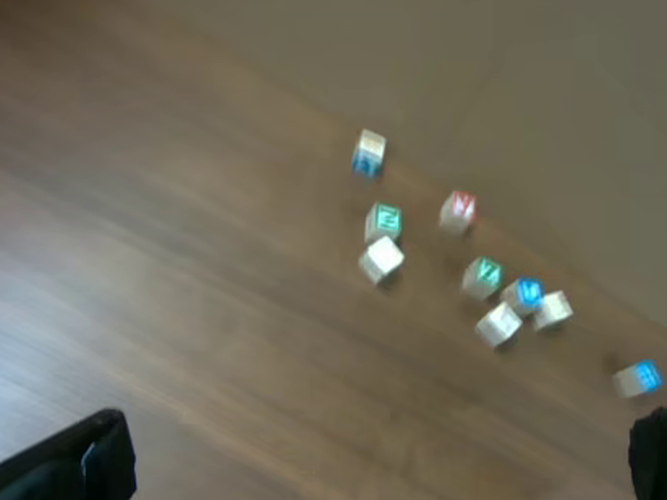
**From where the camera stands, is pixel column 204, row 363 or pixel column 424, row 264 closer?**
pixel column 204, row 363

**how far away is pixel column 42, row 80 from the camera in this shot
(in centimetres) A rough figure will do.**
56

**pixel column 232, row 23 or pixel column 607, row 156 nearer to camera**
pixel column 607, row 156

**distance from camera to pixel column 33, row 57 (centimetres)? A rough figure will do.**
57

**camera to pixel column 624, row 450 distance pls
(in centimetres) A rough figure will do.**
55

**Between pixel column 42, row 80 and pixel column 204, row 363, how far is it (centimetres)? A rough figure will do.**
34

